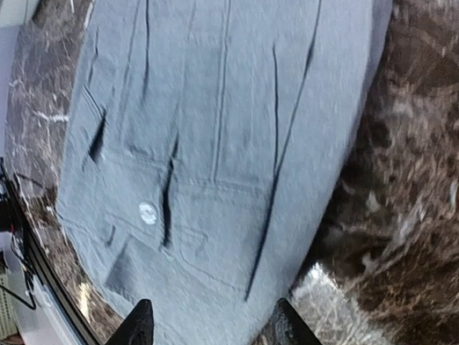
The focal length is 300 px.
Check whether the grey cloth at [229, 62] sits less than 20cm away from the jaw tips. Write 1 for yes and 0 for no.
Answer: 1
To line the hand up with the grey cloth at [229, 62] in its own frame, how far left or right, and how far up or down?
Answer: right: 0.7cm, up: 7.0cm
